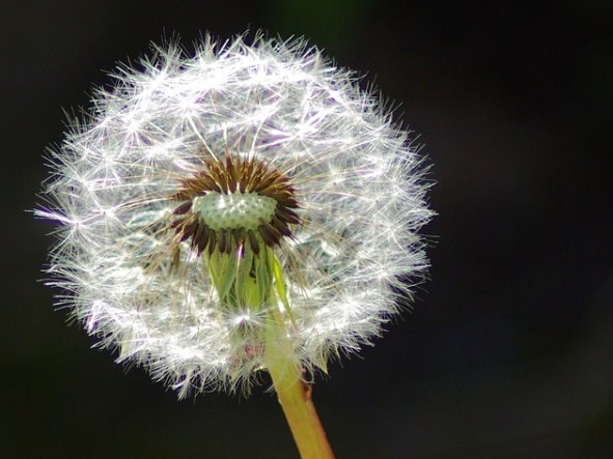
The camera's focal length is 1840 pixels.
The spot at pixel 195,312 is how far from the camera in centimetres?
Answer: 24.3cm
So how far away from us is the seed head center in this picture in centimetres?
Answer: 22.8cm
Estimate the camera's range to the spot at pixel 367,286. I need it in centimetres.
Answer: 25.8cm
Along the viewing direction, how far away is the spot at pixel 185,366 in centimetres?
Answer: 24.6cm
